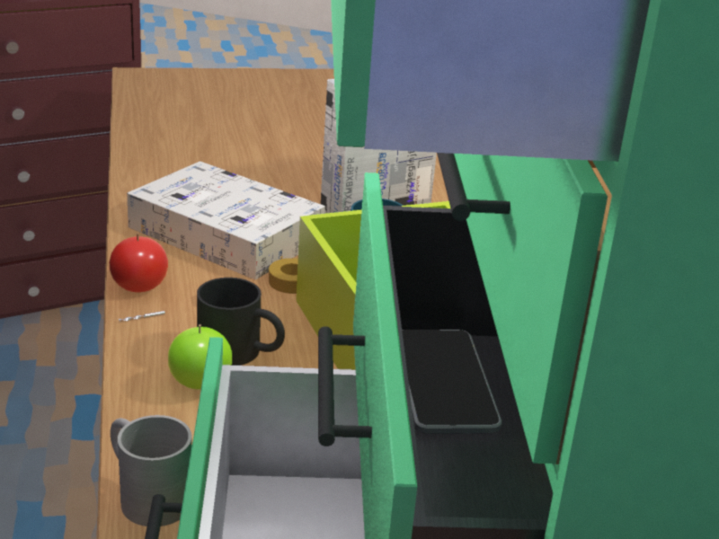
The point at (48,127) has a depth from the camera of 7.6 ft.
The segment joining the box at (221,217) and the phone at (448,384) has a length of 2.1 ft.
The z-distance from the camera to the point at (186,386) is 3.9 ft.
